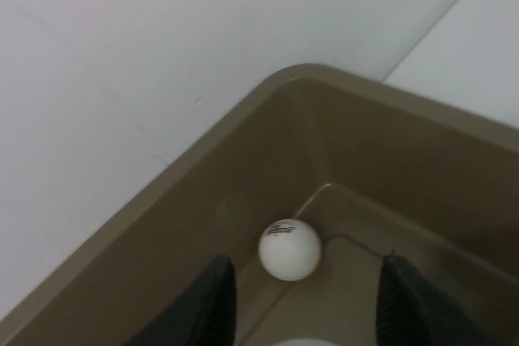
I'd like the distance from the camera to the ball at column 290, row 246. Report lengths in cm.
28.8 cm
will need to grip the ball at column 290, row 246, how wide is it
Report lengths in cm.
4.1 cm
